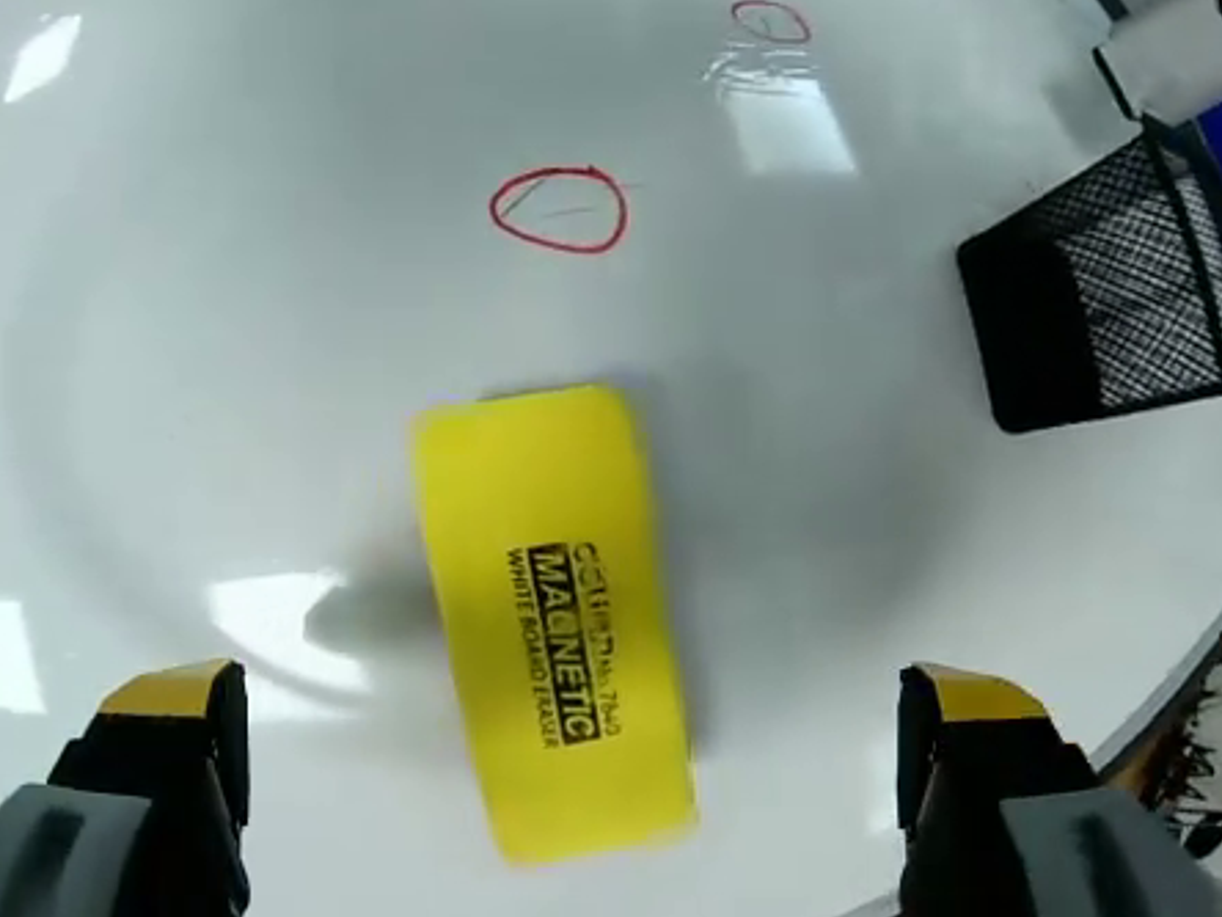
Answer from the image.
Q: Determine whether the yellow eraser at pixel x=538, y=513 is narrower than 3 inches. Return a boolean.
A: True
